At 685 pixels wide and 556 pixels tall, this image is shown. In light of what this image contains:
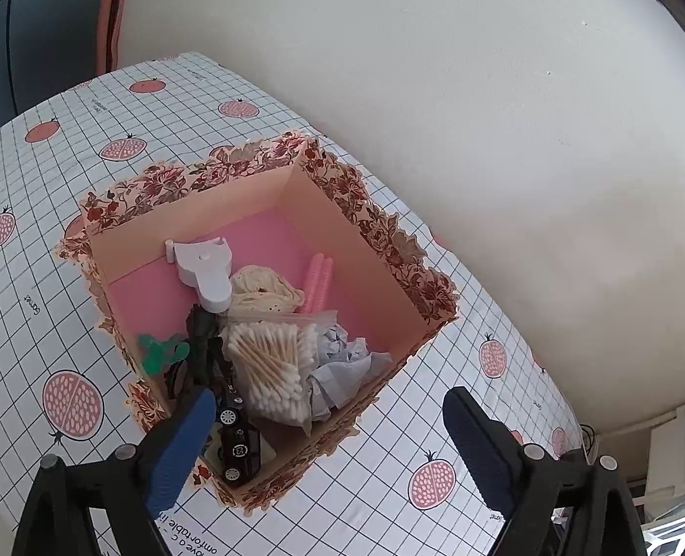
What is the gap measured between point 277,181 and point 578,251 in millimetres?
470

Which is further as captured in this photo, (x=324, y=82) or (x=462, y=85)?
(x=324, y=82)

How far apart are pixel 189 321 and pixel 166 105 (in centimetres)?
40.5

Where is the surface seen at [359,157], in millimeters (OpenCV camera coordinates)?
(34, -234, 549)

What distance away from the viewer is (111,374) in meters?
0.20

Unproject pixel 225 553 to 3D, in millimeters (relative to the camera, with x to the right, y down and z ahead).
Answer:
(-98, 234, 161)

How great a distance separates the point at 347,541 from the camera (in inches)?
8.17

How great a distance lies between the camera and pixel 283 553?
0.18m

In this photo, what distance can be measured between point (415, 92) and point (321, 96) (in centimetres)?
19.2

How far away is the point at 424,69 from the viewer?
0.39 metres

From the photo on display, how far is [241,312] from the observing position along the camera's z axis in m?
0.24

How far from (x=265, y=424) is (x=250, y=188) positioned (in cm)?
22.6

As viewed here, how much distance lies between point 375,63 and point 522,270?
0.44 metres

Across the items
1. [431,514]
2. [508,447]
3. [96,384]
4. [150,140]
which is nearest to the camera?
[508,447]

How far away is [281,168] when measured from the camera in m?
0.30

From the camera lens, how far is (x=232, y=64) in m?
0.57

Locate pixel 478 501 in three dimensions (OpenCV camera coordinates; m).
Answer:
(0.183, 0.282, 0.281)

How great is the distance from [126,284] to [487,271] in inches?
21.82

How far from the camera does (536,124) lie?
1.099 ft

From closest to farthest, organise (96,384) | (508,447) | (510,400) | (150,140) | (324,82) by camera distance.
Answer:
1. (508,447)
2. (96,384)
3. (150,140)
4. (510,400)
5. (324,82)

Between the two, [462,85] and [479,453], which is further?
[462,85]

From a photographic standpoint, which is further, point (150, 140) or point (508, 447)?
point (150, 140)

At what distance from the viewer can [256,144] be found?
238mm
